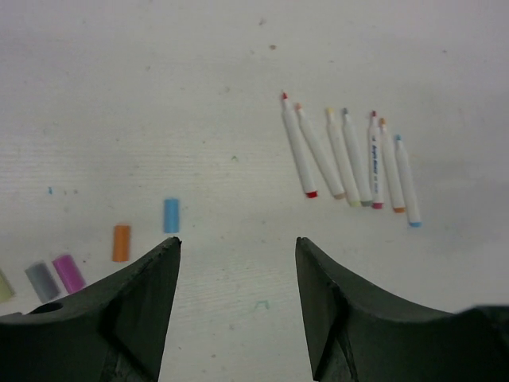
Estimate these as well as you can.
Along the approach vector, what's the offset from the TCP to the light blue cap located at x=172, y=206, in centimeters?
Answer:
About 9.7 cm.
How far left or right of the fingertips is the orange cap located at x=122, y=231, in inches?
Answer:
4.2 in to the left.
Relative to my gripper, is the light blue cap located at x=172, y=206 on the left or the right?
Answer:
Left.
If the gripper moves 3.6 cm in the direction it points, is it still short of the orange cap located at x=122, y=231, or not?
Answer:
Yes.
